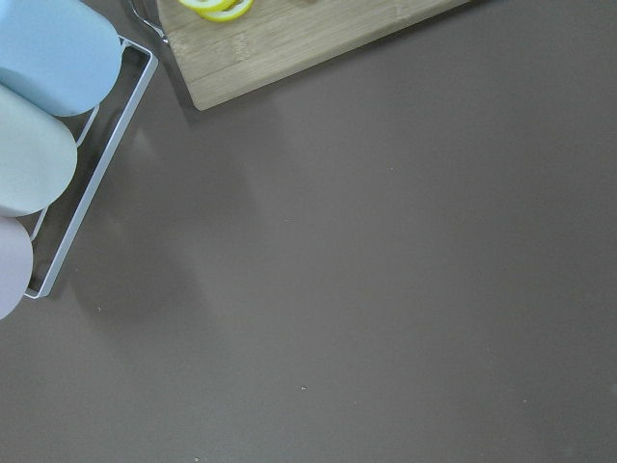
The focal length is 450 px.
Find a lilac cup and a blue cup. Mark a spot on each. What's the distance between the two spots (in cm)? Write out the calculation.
Lilac cup: pixel (8, 264), depth ≈ 28.0 cm
Blue cup: pixel (53, 48), depth ≈ 25.7 cm
Offset across the image ≈ 13.3 cm
Depth offset = 28.0 - 25.7 = 2.3 cm
Distance = √(offset across the image² + depth offset²) = √(13.3² + 2.3²) = 13.5 cm
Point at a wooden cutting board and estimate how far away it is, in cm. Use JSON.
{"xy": [290, 48], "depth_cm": 36.7}
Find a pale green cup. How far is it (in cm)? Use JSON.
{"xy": [30, 153], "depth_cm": 27.1}
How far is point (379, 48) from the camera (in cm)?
38.2
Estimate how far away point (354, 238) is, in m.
0.383
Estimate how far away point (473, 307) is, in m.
0.382
